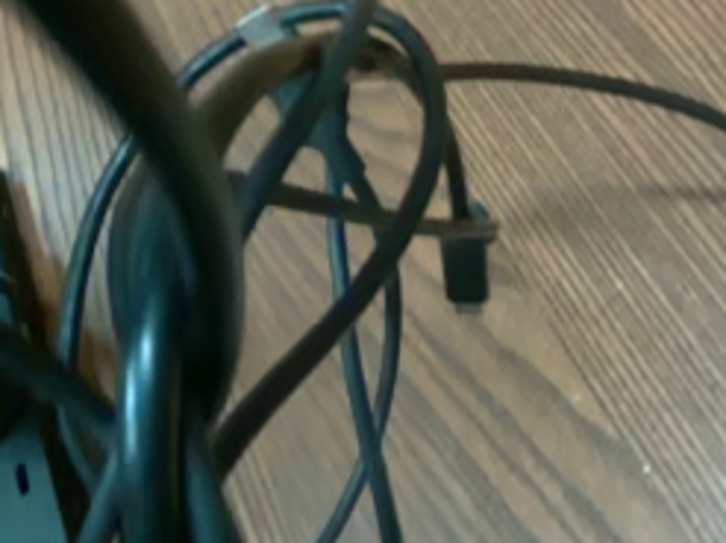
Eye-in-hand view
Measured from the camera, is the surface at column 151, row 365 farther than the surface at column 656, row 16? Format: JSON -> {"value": false}
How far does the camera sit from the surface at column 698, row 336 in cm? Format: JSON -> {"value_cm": 32.0}
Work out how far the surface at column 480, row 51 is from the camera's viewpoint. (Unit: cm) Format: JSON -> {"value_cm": 40.7}
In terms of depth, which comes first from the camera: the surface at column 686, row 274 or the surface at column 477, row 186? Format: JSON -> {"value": "surface at column 686, row 274"}
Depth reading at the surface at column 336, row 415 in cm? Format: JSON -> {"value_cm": 37.0}
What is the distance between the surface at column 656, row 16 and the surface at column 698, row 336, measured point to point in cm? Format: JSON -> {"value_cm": 13.0}
